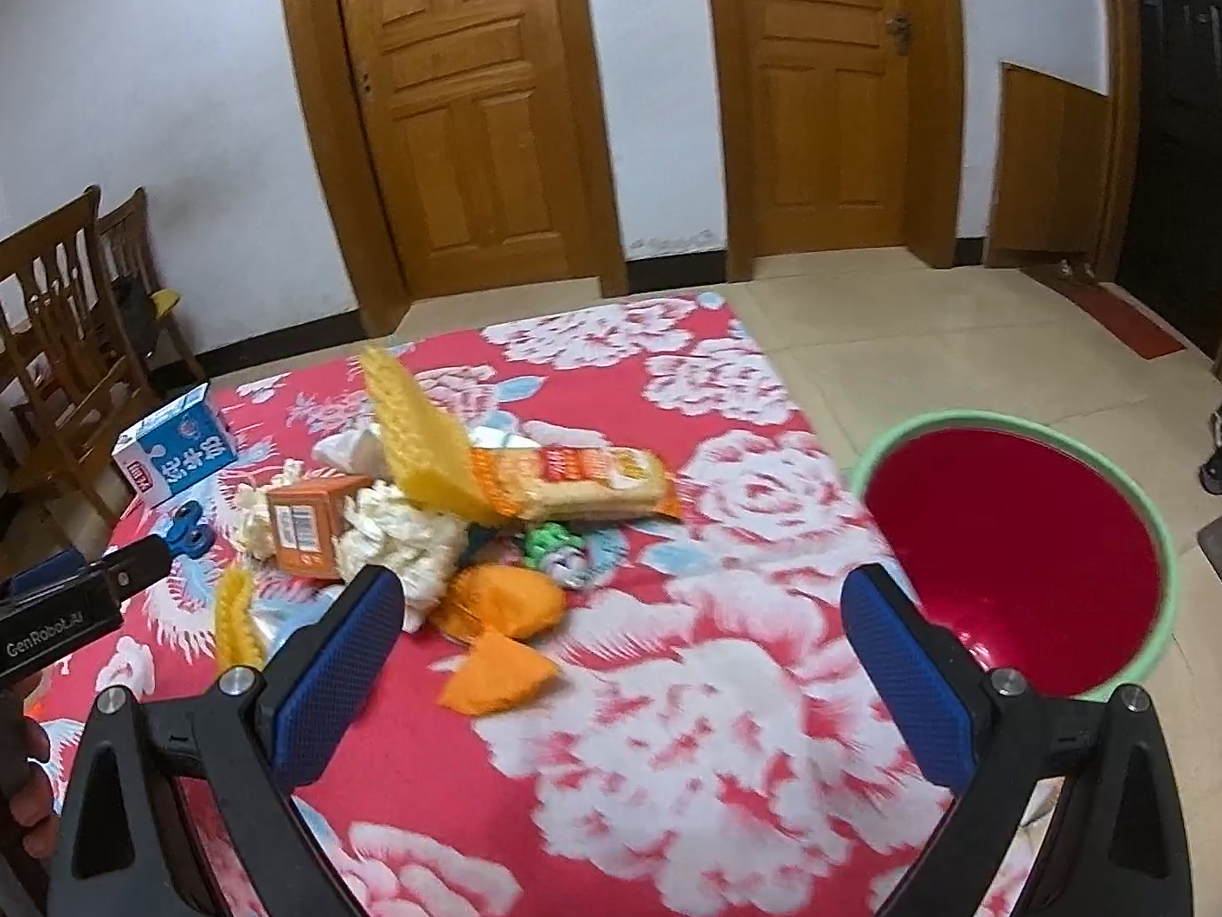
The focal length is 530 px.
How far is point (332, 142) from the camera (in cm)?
142.8
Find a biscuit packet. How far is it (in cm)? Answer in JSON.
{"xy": [553, 481], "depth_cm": 25.3}
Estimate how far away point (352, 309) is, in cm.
177.8
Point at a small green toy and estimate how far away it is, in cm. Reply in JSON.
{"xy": [553, 548], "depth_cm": 24.1}
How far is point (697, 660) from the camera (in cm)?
20.3
